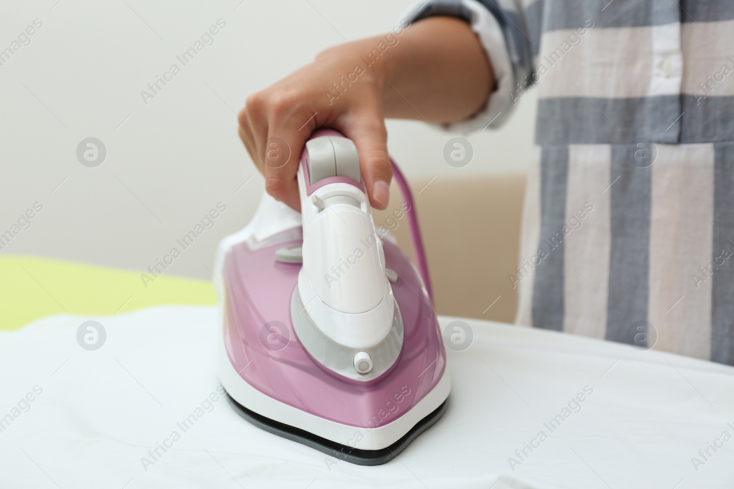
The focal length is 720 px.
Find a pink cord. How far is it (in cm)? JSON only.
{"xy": [413, 228], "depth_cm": 56.1}
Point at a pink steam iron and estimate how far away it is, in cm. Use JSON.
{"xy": [332, 317], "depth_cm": 36.2}
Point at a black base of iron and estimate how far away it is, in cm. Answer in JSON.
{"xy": [340, 448], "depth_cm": 34.8}
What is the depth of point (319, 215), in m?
0.376
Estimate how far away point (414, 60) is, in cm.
52.2
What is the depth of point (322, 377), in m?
0.360
